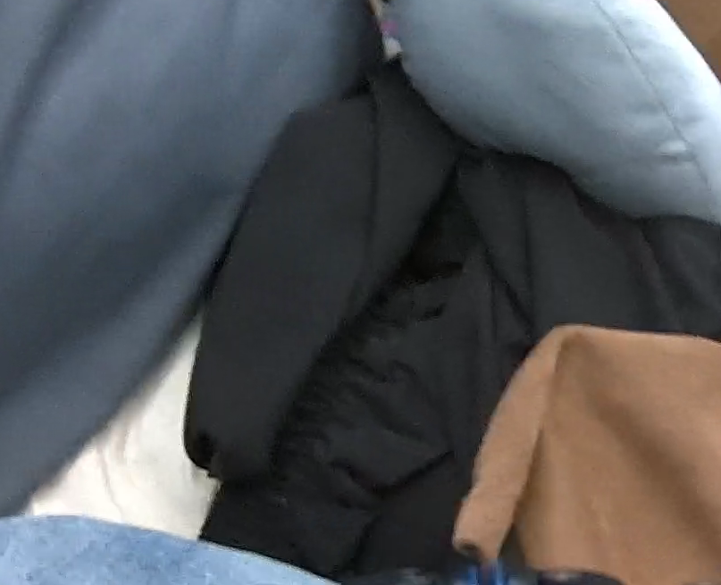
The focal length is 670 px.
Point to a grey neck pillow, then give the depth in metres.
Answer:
[546,27], 0.215 metres

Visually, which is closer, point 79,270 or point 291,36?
point 79,270

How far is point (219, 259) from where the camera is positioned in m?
0.239

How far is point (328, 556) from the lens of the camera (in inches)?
8.28

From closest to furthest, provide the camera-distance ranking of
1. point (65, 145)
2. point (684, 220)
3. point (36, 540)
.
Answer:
point (36, 540)
point (65, 145)
point (684, 220)

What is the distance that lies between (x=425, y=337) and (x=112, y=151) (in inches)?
5.04

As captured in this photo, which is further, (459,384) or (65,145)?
(459,384)

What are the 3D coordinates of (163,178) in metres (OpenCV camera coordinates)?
(-0.066, -0.039, 0.212)

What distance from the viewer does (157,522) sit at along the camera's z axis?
0.227 meters

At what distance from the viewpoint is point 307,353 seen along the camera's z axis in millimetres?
218

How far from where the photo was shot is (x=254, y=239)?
0.229 m

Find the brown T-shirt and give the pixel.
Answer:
[707, 473]

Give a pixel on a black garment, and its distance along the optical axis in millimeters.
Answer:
(394, 339), 240 millimeters

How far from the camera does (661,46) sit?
22.0cm

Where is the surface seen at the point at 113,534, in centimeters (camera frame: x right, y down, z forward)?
(-6.2, 5.6, 14.6)

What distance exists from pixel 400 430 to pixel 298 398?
0.123 ft

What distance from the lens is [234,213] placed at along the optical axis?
0.769ft

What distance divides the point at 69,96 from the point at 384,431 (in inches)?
6.03

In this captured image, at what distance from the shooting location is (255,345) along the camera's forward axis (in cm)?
21.8

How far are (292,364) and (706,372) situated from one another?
0.138 m
